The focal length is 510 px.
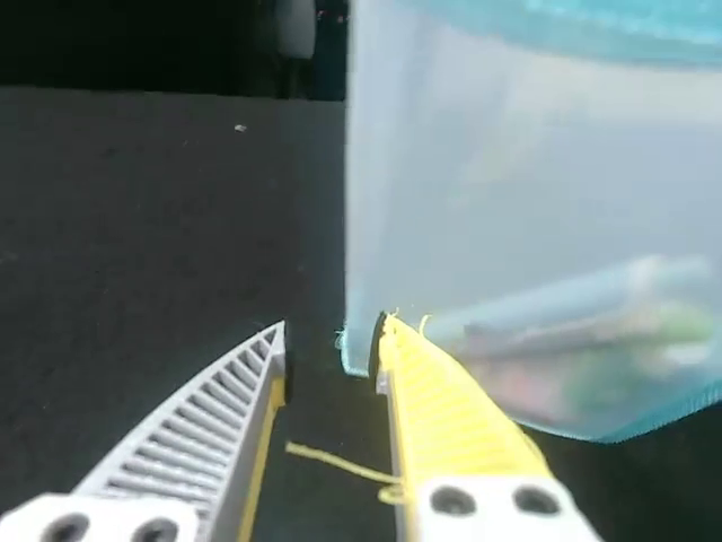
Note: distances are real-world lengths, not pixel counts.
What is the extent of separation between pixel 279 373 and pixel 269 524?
133mm

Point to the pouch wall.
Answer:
[508, 202]

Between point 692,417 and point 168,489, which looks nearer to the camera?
point 168,489

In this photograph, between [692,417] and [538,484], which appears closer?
[538,484]

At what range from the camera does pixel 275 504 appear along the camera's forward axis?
0.225 meters

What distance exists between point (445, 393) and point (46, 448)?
0.211 meters

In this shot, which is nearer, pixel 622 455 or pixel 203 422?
pixel 203 422

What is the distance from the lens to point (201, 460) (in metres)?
0.088

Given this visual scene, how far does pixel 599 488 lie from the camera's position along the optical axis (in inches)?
9.08

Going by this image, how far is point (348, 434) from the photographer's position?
245 mm

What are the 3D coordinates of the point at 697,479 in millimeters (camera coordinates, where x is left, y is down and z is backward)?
(-153, 93, -231)

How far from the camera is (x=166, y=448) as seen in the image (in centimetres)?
8.5

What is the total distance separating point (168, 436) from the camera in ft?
0.285

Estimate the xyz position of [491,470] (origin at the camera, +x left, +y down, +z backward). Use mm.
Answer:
(-21, 32, -85)

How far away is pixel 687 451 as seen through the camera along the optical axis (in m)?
0.243

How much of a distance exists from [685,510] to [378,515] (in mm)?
133

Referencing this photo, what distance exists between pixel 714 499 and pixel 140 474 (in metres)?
0.248

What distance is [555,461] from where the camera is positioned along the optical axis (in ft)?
0.792
